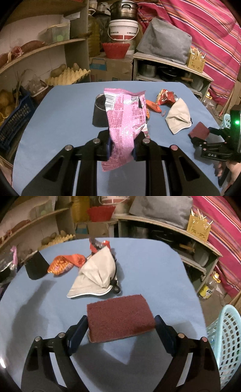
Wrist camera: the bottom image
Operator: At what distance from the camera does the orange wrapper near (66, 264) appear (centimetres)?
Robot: About 20.1cm
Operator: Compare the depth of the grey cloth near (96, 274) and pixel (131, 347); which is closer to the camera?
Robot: Pixel (131, 347)
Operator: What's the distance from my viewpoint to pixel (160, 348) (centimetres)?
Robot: About 9.7cm
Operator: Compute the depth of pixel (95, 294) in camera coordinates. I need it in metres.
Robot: About 0.141m
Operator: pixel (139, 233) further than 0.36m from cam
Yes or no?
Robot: Yes
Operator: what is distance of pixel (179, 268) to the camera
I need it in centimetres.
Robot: About 20.4cm
